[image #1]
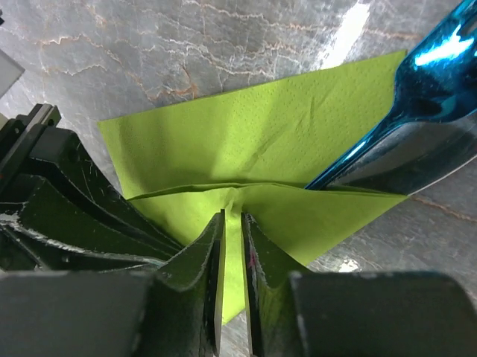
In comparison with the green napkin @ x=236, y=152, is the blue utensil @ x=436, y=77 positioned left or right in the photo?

Right

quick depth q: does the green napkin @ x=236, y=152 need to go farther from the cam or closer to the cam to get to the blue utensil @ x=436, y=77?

Closer

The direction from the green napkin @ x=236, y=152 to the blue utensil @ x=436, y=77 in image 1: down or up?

Up

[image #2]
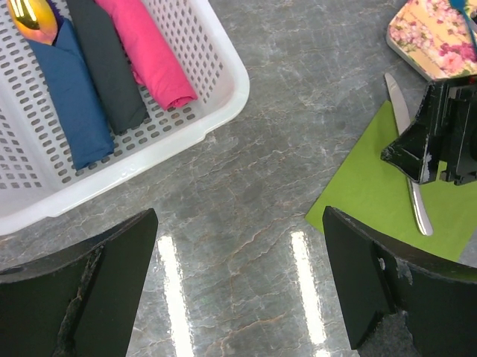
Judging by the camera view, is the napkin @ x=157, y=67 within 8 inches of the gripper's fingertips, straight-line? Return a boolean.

False

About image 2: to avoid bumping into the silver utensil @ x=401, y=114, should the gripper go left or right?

Left

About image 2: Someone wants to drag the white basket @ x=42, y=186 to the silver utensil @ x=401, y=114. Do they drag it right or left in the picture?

Right

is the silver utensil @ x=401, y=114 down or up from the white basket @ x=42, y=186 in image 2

Up

